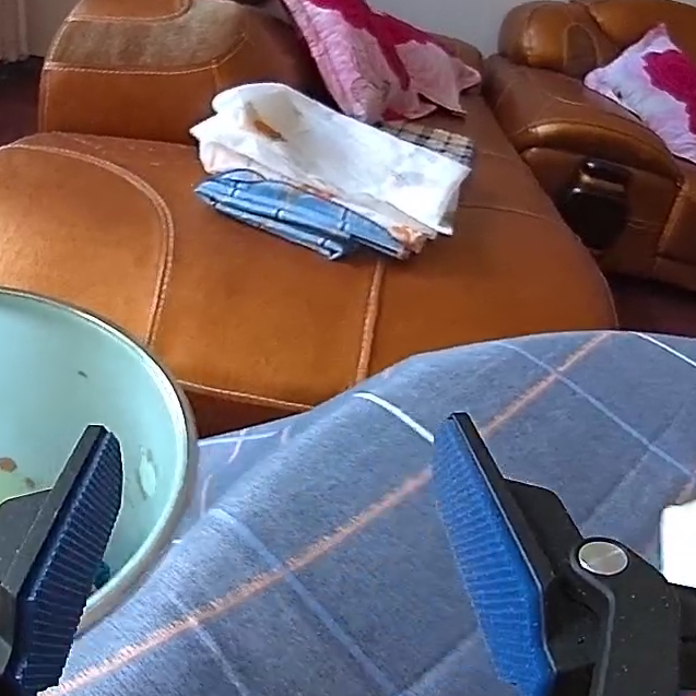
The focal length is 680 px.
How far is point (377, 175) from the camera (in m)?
1.01
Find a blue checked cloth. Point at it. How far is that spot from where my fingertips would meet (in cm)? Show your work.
Where the fingertips would meet: at (275, 449), depth ≈ 12.9 cm
Blue checked cloth: at (281, 210), depth ≈ 87.2 cm
Ahead = object depth - fingertip depth = 87.2 - 12.9 = 74.3 cm
Right of the fingertips ≈ 1.4 cm
Down from the fingertips ≈ -10.5 cm
Straight-line distance = √(ahead² + right² + down²) = √(74.3² + 1.4² + (-10.5)²) = 75.1 cm
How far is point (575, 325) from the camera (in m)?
0.83
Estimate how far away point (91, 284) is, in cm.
80.4
